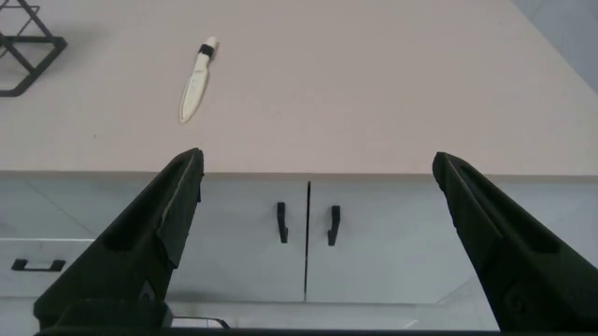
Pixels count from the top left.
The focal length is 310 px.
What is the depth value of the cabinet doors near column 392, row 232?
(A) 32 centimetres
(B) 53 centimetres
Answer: (B)
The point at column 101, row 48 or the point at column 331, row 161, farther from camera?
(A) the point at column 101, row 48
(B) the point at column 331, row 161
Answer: (A)
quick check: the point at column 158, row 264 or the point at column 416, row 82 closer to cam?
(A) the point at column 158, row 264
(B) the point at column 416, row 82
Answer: (A)
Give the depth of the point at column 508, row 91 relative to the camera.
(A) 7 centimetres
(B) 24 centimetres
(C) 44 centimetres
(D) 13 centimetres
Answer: (C)
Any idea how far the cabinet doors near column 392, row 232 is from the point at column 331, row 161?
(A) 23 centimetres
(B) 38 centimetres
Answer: (A)
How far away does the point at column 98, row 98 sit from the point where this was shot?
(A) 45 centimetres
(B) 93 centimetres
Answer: (A)
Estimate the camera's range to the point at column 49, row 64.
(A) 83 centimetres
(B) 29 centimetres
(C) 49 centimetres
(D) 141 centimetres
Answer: (C)
